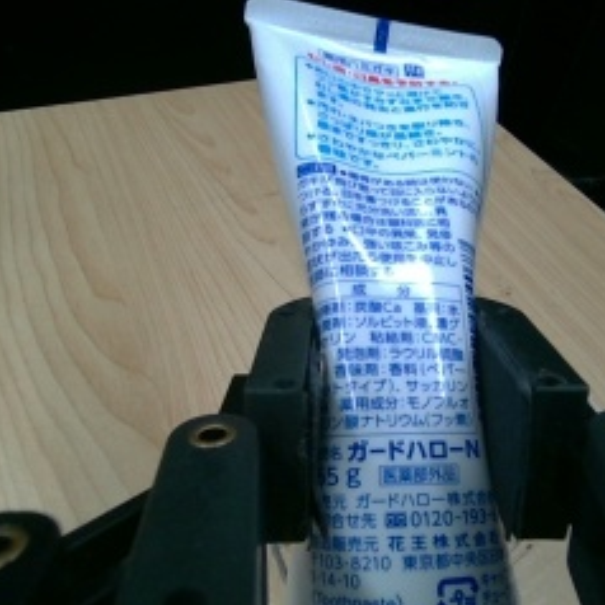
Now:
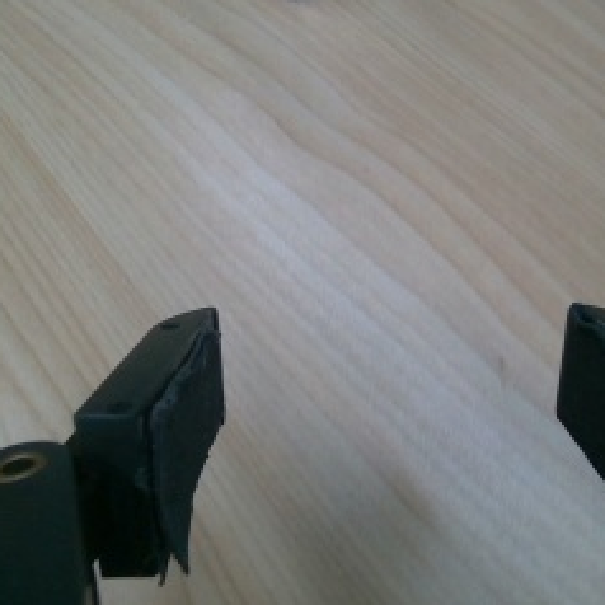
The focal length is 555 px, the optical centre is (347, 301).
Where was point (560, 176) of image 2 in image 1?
out of view
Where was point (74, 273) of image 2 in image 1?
out of view
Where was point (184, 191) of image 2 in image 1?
out of view
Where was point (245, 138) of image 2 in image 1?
out of view
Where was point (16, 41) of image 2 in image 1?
out of view
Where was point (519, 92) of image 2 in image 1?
out of view
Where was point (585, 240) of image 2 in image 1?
out of view
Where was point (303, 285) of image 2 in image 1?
out of view
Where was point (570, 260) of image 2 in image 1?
out of view
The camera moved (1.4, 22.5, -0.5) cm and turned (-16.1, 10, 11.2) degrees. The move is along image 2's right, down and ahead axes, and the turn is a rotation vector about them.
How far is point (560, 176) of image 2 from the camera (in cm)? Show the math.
Match in image 1: out of view, so can't triangulate
Depth by eye ≈ 19.5 cm
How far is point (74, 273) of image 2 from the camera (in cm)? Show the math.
Match in image 1: out of view, so can't triangulate
Depth by eye ≈ 15.2 cm
